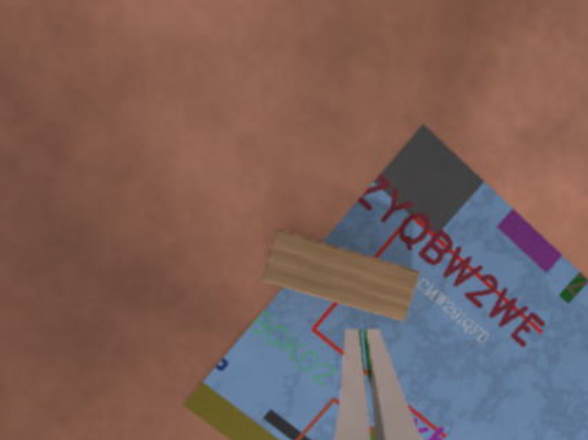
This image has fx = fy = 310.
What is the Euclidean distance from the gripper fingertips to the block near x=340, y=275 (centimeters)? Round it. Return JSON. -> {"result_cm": 9}
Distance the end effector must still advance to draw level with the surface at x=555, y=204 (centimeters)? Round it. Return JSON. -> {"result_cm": 14}
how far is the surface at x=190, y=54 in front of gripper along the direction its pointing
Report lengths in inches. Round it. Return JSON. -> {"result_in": 6}
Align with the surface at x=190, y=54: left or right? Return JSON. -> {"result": "left"}
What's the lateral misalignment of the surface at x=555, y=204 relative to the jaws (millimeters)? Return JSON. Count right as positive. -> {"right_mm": 181}
